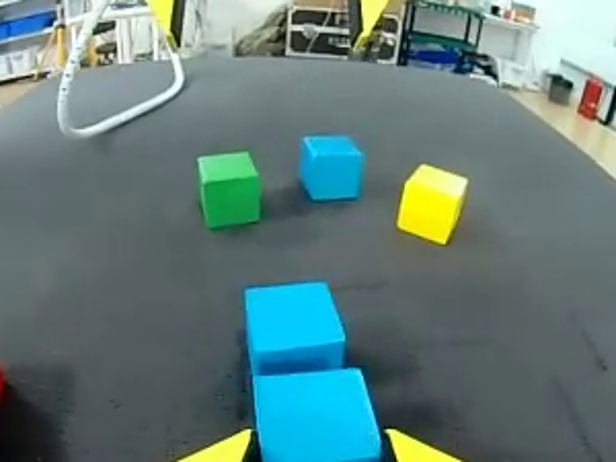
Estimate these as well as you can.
> What's the grasp width for the green cube at (228,175)? Reply in plain English.
From the image, the width of the green cube at (228,175) is estimated at 1.3in.
> What's the grasp width for the yellow cube at (434,191)? Reply in plain English.
From the image, the width of the yellow cube at (434,191) is estimated at 1.3in.
> Which object, the small solid blue cube at (319,438) or the green cube at (228,175), has more distance to the camera? Reply in plain English.
Checking the small solid blue cube at (319,438) against the green cube at (228,175), the farther from the camera turns out to be the green cube.
> How far does the camera sit from the yellow cube at (434,191)? Reply in plain English.
In this image, the depth of the yellow cube at (434,191) is roughly 8.9in.
